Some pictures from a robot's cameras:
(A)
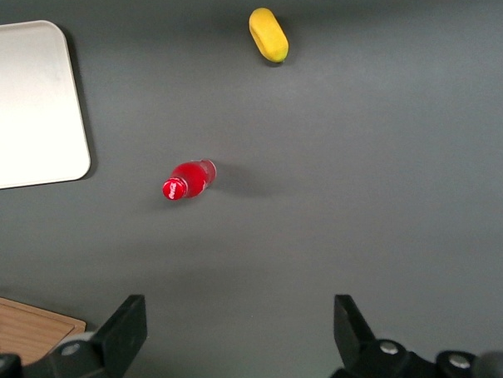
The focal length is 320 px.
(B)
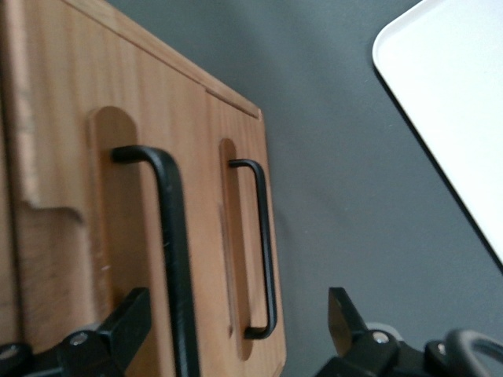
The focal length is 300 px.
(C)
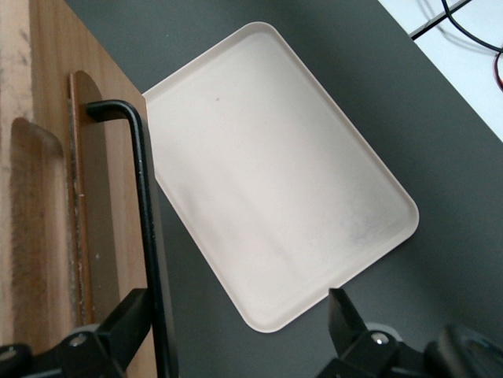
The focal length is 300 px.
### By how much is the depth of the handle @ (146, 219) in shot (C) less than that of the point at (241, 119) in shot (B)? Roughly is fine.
18cm

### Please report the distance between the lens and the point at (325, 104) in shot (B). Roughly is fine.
approx. 38cm

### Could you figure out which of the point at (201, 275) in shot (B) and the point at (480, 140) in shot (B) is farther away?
the point at (480, 140) in shot (B)

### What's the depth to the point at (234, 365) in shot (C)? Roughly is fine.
approx. 39cm

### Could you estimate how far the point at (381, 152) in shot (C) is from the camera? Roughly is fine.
approx. 43cm

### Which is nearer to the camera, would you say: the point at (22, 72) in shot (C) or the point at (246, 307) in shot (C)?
the point at (22, 72) in shot (C)

